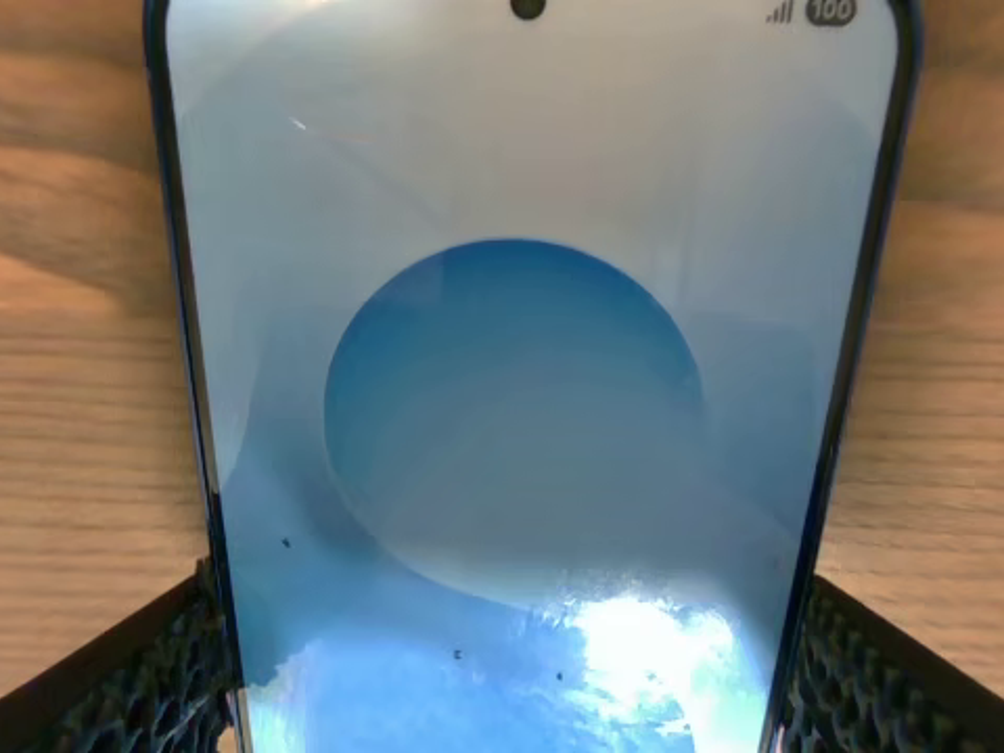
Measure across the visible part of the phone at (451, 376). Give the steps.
Actual span ~ 7.7 cm
Opposite edges: (191, 376), (850, 376)
Span in pixels = 850 - 191 = 659 px
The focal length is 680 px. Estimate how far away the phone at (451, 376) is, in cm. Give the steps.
Distance from the camera = focal length * actual span / span in pixels = 680 * 7.7 / 659 = 7.9 cm
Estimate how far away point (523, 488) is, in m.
0.08
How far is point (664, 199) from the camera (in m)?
0.07
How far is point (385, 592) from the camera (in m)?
0.09
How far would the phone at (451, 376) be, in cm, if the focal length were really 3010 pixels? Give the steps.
Distance from the camera = focal length * actual span / span in pixels = 3010 * 7.7 / 659 = 35.2 cm
